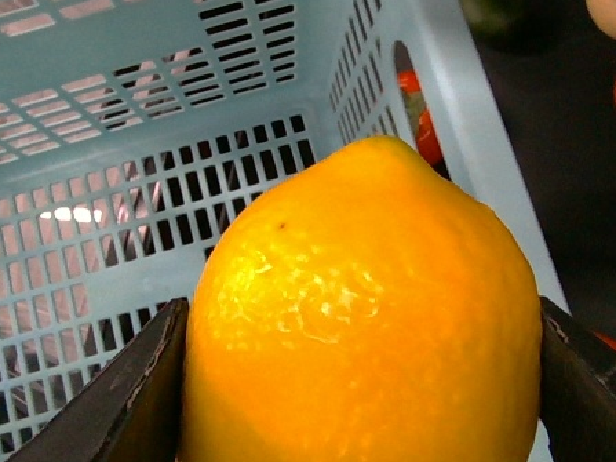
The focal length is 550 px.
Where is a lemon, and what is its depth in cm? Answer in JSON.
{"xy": [365, 328], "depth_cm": 7.6}
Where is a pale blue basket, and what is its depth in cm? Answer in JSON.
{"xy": [102, 72], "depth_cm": 30.6}
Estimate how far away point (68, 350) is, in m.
0.387
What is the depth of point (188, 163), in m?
0.400
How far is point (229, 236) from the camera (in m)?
0.093
